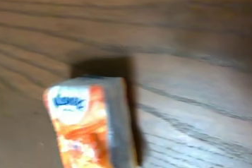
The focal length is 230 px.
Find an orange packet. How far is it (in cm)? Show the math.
Position in the image: (87, 131)
Edges: (57, 139), (132, 128)
Apparent span = √((132 - 57)² + (139 - 128)²) = 76 px
Real span ≈ 5.2 cm
Distance = focal length × real span / apparent span = 230 × 5.2 / 76 = 15.7 cm
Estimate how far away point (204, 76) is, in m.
0.120
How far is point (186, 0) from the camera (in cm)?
11.2
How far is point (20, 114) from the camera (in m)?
0.237
